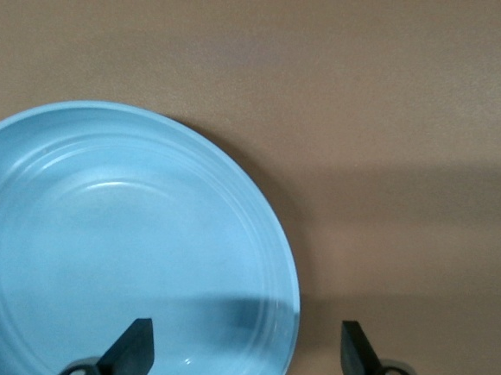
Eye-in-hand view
left/right + up/down from the gripper axis to the blue plate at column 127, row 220
I need it in cm. Format: JSON Count right and up as positive.
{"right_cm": -6.9, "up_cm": 5.1}
Depth to the blue plate, please. I need it in cm. Format: JSON
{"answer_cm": 18.3}
